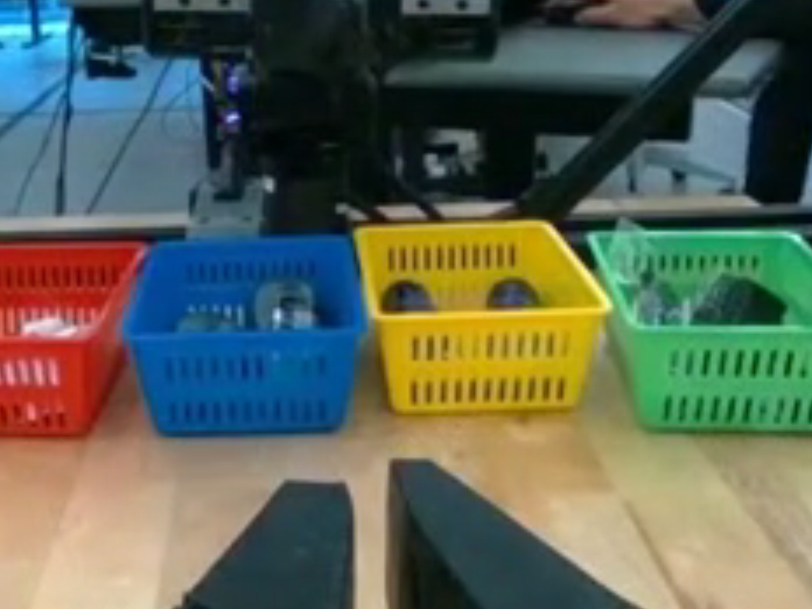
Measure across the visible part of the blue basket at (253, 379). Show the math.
True size ≈ 10.5 cm
Edge pixels: (127, 340), (362, 334)
Size in pixels = √((362 − 127)² + (340 − 334)²) = 235 px
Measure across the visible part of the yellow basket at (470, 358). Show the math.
True size ≈ 10.8 cm
Edge pixels: (371, 320), (606, 313)
Size in pixels = √((606 − 371)² + (320 − 313)²) = 235 px
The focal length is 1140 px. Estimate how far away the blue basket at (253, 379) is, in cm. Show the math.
Depth = focal length × true size ÷ size in pixels = 1140 × 10.5 ÷ 235 = 50.9 cm
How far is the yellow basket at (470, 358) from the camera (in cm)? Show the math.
Depth = focal length × true size ÷ size in pixels = 1140 × 10.8 ÷ 235 = 52.4 cm
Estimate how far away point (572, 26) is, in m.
1.428
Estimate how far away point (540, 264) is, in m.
0.627
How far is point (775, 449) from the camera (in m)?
0.504
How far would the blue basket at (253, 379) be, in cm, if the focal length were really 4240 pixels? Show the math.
Depth = focal length × true size ÷ size in pixels = 4240 × 10.5 ÷ 235 = 189.4 cm
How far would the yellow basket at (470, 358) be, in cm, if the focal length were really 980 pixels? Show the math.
Depth = focal length × true size ÷ size in pixels = 980 × 10.8 ÷ 235 = 45.0 cm
